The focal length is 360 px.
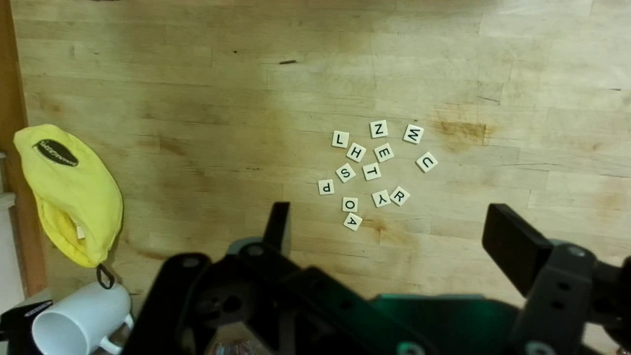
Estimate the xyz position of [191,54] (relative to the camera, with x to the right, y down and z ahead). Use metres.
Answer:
(-0.157, -0.155, 0.450)

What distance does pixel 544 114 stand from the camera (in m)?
0.40

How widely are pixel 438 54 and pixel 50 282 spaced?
26.52 inches

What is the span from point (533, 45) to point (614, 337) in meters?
0.35

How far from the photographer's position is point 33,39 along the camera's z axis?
48.5 centimetres

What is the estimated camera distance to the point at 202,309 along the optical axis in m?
0.10

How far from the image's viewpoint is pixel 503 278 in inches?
17.62

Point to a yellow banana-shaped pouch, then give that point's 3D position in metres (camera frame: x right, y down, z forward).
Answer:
(86,183), at (-0.311, 0.005, 0.486)

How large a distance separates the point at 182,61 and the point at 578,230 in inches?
20.31

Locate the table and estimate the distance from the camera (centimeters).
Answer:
[197,99], 46.3 centimeters

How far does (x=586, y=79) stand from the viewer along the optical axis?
380mm

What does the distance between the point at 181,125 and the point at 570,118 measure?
460 mm

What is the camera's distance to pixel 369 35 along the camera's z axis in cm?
40.8

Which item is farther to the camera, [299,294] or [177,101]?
[177,101]

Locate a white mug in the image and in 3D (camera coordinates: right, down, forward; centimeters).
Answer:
[94,311], at (-30.2, 17.9, 49.0)

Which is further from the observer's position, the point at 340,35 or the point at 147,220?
the point at 147,220

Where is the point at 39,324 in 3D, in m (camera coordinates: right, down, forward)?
(-0.362, 0.190, 0.472)

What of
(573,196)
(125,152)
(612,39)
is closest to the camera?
(612,39)

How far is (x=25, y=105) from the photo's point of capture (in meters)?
0.51

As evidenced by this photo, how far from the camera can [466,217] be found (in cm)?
43.7
